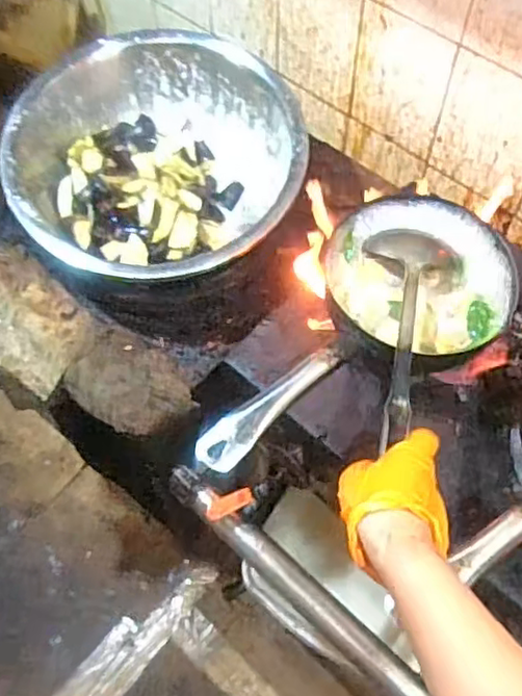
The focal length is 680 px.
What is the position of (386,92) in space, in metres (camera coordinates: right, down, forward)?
(0.186, -0.380, 1.001)

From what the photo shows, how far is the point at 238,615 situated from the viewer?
1.475 metres

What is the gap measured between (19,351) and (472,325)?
59.6 centimetres

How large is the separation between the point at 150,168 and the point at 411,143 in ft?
1.314

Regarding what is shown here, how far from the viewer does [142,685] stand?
1427 millimetres

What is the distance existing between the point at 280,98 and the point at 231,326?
12.56 inches

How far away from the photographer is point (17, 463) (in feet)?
5.527

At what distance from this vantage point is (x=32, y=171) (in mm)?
950

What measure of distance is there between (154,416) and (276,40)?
0.647 metres

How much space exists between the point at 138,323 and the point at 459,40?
0.556 metres

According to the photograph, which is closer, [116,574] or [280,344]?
[280,344]

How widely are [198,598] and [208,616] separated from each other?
0.141ft

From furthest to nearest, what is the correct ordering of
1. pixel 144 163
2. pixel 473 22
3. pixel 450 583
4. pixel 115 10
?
pixel 115 10, pixel 144 163, pixel 473 22, pixel 450 583

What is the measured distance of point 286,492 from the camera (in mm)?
1193

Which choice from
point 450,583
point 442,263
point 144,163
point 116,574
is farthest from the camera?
point 116,574

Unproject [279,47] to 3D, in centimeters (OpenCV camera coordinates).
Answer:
(3.0, -48.9, 109.8)

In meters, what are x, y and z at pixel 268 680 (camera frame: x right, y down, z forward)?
(0.016, 0.690, 1.420)

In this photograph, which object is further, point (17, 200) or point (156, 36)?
point (156, 36)

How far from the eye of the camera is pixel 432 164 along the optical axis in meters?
1.034

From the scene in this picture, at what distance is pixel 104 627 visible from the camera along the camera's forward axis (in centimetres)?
147.6

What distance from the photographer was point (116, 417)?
0.881m

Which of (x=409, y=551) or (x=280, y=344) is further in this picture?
(x=280, y=344)

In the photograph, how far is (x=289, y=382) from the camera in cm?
64.9
